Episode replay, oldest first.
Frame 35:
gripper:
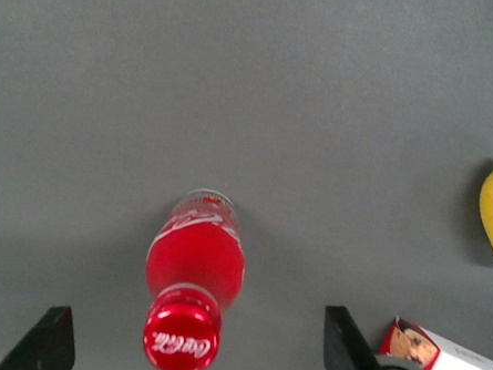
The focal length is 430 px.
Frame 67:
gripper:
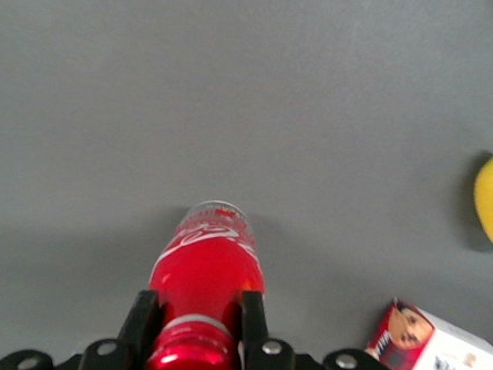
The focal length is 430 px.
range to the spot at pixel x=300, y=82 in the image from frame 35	32.3 cm
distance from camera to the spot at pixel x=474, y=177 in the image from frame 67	36.9 cm
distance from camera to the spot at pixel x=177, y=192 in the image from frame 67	34.5 cm
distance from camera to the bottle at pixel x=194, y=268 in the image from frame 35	19.5 cm
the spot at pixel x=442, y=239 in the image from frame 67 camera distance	37.5 cm
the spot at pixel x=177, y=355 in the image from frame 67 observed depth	12.9 cm
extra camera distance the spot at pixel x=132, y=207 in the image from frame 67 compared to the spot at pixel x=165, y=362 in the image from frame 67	21.6 cm
